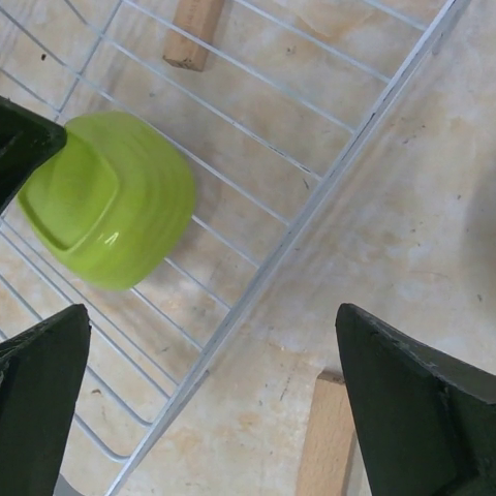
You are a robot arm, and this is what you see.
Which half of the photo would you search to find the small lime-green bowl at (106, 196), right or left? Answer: Left.
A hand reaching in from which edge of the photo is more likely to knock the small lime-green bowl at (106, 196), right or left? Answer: Left.
